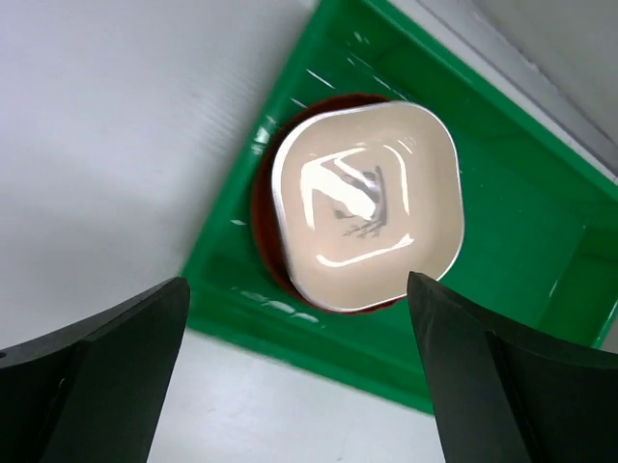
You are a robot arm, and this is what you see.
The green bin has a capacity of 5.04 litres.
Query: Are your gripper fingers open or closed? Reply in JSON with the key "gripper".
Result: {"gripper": "open"}
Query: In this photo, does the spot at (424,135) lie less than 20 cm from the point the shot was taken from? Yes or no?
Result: No
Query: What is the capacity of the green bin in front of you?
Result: The green bin has a capacity of 5.04 litres.
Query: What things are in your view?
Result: I can see a green bin, a cream dish, a dark reddish-brown item under it, a pale surface and my two black gripper fingers.
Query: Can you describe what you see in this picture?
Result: A shiny cream dish with a faint grey design rests on something dark reddish-brown inside a green bin on a pale surface, with two black gripper fingers in the foreground.
